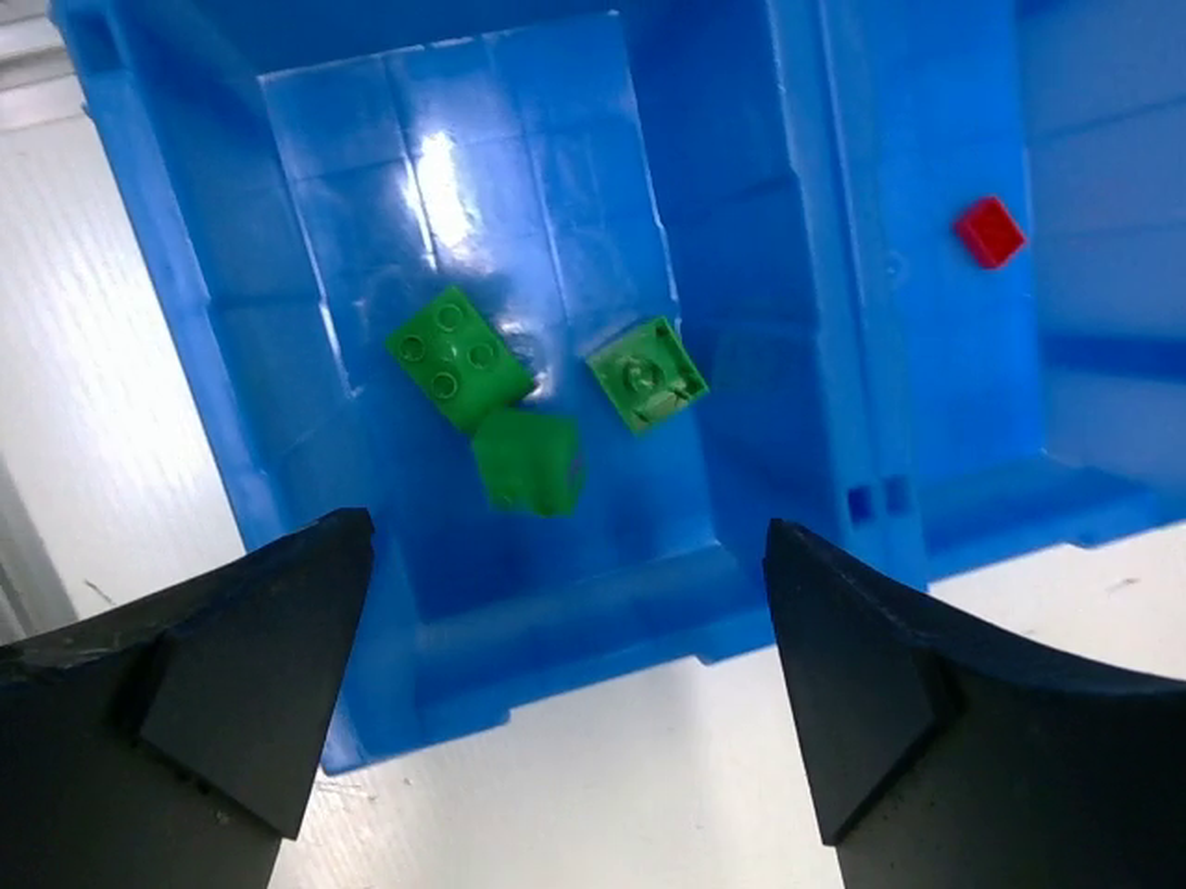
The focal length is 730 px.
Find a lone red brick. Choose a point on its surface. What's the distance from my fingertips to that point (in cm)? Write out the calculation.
Where the fingertips would meet: at (563, 532), depth ≈ 14.9 cm
Lone red brick: at (990, 232), depth ≈ 28.6 cm
Ahead = object depth − fingertip depth = 28.6 − 14.9 = 13.7 cm
Right of the fingertips ≈ 16.4 cm
Down from the fingertips ≈ -10.3 cm
Straight-line distance = √(ahead² + right² + down²) = √(13.7² + 16.4² + (-10.3)²) = 23.7 cm
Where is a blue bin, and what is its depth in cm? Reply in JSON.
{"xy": [871, 371], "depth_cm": 17.7}
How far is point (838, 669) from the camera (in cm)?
10.4
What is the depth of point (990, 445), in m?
0.311
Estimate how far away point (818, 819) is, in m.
0.114
